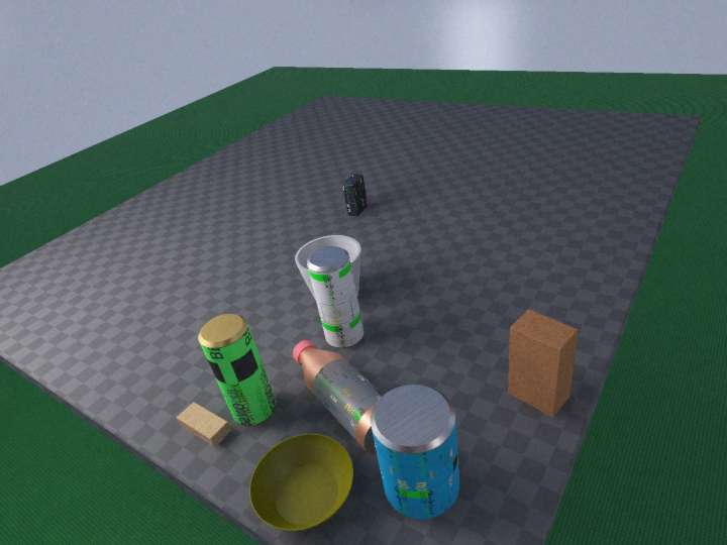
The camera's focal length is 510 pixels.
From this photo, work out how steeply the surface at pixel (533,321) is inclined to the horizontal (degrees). about 0°
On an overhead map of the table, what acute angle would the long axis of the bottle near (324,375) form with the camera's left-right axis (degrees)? about 53°
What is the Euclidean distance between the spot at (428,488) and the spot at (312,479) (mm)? about 136 millimeters
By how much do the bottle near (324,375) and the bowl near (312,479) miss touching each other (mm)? about 17 millimeters
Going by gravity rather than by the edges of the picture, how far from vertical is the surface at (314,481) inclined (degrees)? about 90°
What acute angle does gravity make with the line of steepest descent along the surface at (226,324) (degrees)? about 90°
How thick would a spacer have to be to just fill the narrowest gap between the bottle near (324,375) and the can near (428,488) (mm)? about 20 millimeters
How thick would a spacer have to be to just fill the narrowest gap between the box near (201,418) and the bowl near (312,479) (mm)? about 82 millimeters
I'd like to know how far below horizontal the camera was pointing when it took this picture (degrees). about 35°
